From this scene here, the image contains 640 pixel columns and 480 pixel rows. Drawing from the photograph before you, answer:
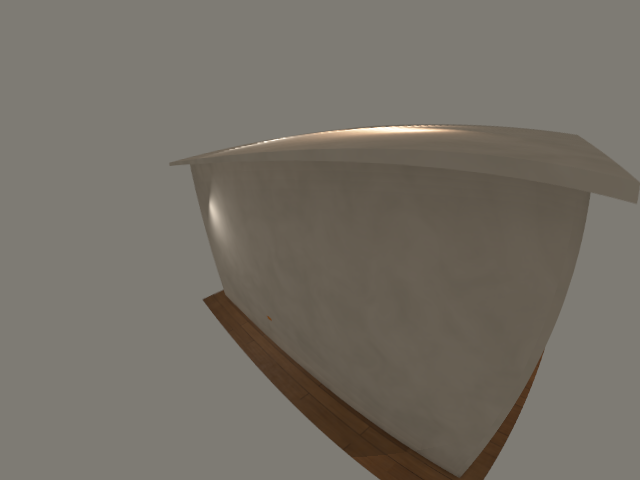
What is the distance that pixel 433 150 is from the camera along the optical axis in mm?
719

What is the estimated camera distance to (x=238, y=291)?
3.896 metres

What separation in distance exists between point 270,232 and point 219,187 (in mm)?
1122

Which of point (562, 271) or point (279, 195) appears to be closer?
point (562, 271)

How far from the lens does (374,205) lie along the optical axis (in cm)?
136.7

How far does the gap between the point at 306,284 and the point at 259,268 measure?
0.866 meters

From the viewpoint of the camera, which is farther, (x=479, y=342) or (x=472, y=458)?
(x=472, y=458)

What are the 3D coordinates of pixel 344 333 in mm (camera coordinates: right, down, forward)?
(186, 708, 2021)

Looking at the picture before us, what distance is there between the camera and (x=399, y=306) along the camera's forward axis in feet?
4.825

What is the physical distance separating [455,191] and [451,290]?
1.512 ft

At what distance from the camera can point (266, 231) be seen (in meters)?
2.429

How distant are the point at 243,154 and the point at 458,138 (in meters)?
1.222

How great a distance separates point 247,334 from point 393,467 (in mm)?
2596

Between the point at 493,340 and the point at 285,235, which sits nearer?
the point at 493,340

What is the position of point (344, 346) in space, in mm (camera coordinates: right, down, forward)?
(195, 846, 2092)

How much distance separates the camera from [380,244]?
1.429 meters

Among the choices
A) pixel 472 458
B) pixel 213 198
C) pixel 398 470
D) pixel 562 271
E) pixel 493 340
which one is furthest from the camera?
pixel 213 198

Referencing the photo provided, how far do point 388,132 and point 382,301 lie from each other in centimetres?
129.8

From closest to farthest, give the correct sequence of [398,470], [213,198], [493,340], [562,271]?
[562,271] < [493,340] < [398,470] < [213,198]

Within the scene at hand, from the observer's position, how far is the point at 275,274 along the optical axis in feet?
8.554

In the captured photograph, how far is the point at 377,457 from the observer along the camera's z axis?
1.867 m

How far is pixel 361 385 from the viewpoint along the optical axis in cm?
211.7

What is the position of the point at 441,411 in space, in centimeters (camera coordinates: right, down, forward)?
(79.3, 111.9, 145.5)
